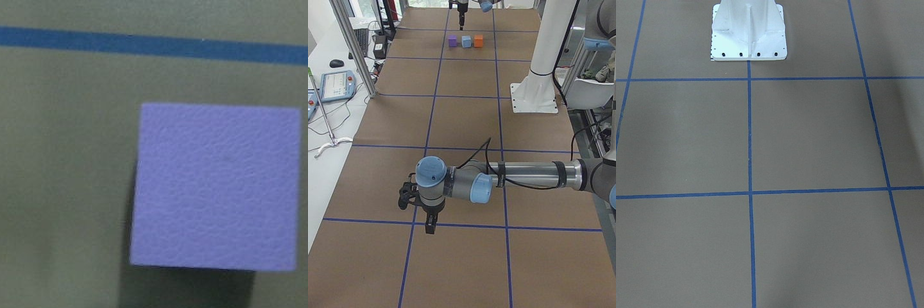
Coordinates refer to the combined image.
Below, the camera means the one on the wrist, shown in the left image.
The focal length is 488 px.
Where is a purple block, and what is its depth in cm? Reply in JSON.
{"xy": [216, 186], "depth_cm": 18.3}
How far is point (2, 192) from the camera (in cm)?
24.6
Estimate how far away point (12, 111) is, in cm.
25.0
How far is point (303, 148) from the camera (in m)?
0.24
